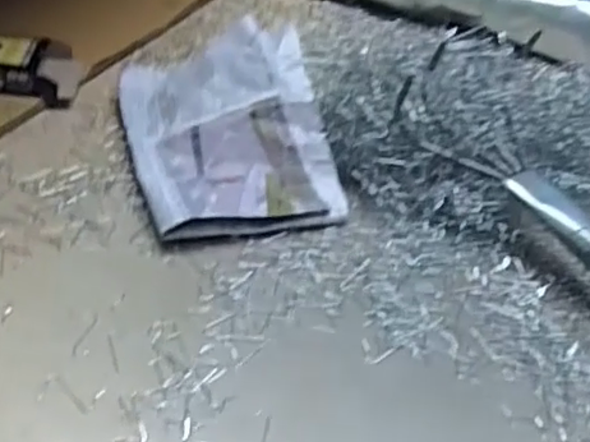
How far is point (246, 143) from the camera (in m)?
0.55
